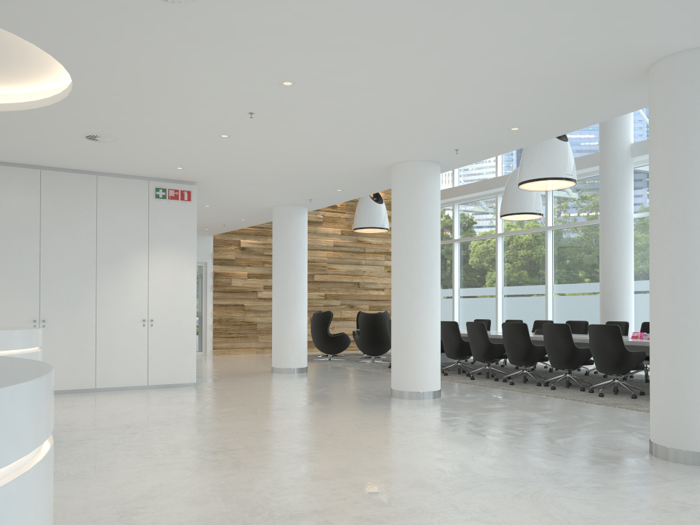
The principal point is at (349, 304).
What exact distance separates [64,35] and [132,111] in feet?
5.37

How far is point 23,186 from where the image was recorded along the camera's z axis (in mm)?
8088

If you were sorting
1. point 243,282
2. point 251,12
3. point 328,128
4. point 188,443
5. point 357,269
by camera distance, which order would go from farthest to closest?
point 357,269, point 243,282, point 328,128, point 188,443, point 251,12

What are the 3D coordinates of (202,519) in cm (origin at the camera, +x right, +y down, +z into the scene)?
(-81, 117, 331)

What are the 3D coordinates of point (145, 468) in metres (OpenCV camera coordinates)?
(-1.48, 1.18, 4.37)

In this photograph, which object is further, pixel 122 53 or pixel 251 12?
pixel 122 53

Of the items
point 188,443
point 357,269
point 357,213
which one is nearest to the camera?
point 188,443

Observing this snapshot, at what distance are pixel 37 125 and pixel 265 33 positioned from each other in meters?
3.45

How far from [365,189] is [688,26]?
5920 millimetres

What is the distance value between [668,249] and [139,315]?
6.91 m

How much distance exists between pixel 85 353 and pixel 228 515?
233 inches

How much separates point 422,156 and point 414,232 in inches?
37.8

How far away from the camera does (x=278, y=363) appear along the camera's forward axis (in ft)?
36.4

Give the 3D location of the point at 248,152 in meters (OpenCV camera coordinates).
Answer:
(-1.25, -1.88, 7.48)

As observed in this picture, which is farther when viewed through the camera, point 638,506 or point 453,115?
point 453,115

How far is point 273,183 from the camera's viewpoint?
30.6 feet

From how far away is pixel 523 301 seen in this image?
1544 cm

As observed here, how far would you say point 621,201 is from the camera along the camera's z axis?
40.4ft

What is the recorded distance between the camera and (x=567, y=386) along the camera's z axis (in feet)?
29.1

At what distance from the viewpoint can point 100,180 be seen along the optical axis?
8.55 meters

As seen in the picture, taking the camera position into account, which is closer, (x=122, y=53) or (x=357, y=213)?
(x=122, y=53)

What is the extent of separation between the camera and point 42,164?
812cm

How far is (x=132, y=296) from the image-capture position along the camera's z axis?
8.74m
